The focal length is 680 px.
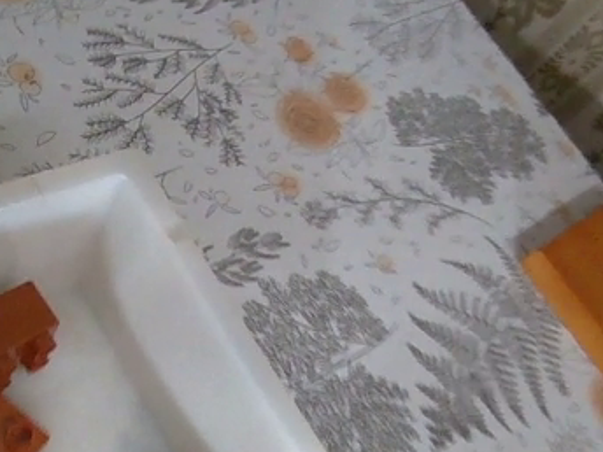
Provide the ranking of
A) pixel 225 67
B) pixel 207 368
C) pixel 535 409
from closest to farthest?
pixel 207 368 < pixel 535 409 < pixel 225 67

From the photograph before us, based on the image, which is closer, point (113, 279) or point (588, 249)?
point (113, 279)

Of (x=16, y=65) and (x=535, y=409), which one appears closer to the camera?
(x=16, y=65)

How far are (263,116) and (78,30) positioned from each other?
0.11 meters

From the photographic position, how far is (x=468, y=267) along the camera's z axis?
397 mm

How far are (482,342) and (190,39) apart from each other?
0.23 meters

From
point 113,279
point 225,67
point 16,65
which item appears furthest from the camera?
point 225,67

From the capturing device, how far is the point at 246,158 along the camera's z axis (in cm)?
36.1

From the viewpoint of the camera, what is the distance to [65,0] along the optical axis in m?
0.36

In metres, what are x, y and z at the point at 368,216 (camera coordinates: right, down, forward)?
(0.036, -0.005, 0.381)

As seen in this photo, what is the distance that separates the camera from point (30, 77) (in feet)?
1.06

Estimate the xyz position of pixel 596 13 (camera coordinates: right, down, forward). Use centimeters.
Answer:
(21.9, -15.8, 54.4)

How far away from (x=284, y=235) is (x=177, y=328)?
12.6cm

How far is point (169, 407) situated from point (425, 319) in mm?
159

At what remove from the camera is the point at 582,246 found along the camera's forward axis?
42.6cm

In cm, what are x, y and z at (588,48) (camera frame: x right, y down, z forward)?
(21.8, -13.5, 55.6)

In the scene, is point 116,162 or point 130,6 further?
point 130,6

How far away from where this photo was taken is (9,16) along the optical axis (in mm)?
336

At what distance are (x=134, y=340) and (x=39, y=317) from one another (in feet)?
0.13

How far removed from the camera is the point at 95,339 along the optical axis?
0.27m

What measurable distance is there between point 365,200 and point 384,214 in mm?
13

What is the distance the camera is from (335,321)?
0.33 metres

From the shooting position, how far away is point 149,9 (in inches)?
15.15
